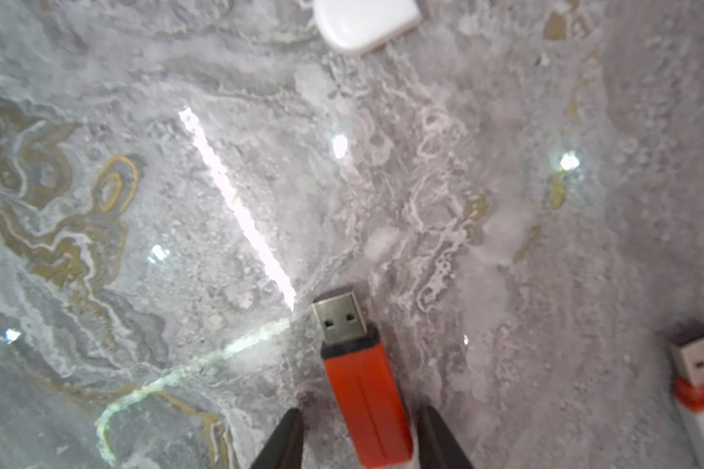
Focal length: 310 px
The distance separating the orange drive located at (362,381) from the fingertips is 0.021 m.
